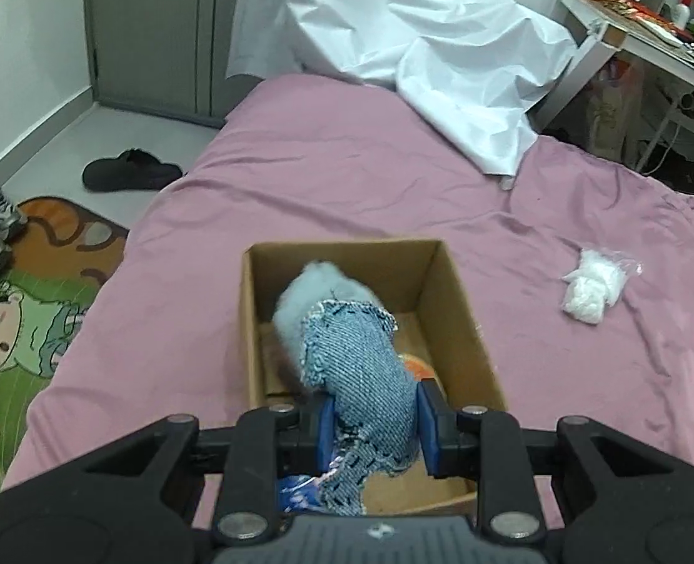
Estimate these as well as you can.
Is the open cardboard box at column 465, row 311 further away from the camera than the slipper at column 130, row 170?
[a] Yes
[b] No
[b] No
which of the rug at column 40, row 311 and the pink bed at column 384, row 161 does the camera see from farther away
[a] the pink bed
[b] the rug
[b] the rug
How far off is the frayed blue denim pouch at column 365, row 367 from whoever took this picture?
[a] 5 inches
[b] 8 inches
[a] 5 inches
Is the white sheet at column 415, row 17 or is the spot at pixel column 598, row 381 the farther one from the camera?
[a] the spot at pixel column 598, row 381
[b] the white sheet at column 415, row 17
[b] the white sheet at column 415, row 17
how far the pink bed at column 384, row 161 from the rug at column 40, row 311
[a] 33 inches
[b] 55 inches
[a] 33 inches
Distance of the spot at pixel column 92, row 386 from the lens?
[a] 31 inches
[b] 9 inches
[c] 13 inches
[d] 20 inches
[c] 13 inches
Is the spot at pixel column 655, row 259 farther from the camera than the spot at pixel column 207, row 332?
[a] Yes
[b] No
[a] Yes
how far away is the spot at pixel column 145, row 77 from the camera in this shot
[a] 54 inches
[b] 34 inches
[a] 54 inches
